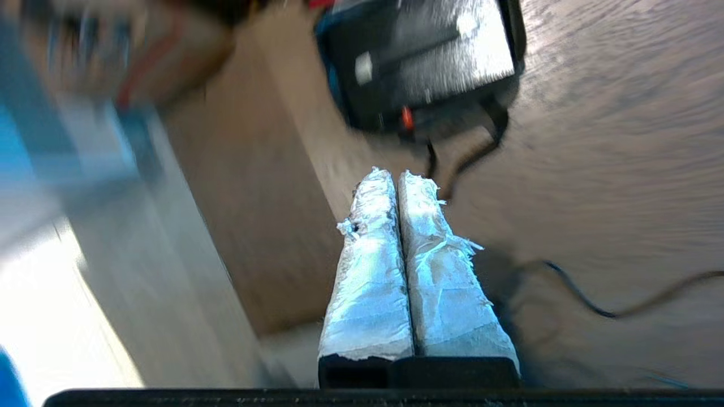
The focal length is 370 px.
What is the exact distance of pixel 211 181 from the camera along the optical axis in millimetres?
922

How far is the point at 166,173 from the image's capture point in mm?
970

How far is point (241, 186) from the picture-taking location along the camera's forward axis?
35.10 inches

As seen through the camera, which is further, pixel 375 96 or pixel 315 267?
pixel 315 267

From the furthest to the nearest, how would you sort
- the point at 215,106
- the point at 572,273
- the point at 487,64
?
the point at 215,106
the point at 572,273
the point at 487,64

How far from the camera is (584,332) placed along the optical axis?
0.69 meters

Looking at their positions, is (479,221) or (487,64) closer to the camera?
(487,64)

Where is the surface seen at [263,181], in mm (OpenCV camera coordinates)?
(-239, -58, 866)

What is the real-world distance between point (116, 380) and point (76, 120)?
35.11 inches

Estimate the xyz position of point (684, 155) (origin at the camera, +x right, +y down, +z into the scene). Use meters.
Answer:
(0.512, -0.081, 0.578)

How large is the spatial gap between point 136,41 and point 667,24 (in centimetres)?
85.8

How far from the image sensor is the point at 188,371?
108.5 centimetres

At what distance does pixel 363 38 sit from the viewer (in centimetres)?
57.3

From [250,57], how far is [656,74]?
76.7cm

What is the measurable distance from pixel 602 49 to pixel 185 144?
91.4 cm

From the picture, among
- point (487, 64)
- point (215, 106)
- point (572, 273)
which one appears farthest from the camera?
point (215, 106)

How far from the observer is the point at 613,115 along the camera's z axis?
0.60 m

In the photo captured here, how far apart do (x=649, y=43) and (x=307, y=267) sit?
765 millimetres

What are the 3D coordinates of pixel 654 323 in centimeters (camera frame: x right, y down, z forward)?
(51.5, 20.7, 64.3)

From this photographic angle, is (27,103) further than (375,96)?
Yes

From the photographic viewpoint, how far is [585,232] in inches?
25.53

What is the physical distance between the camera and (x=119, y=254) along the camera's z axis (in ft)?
3.58

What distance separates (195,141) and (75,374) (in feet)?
3.38
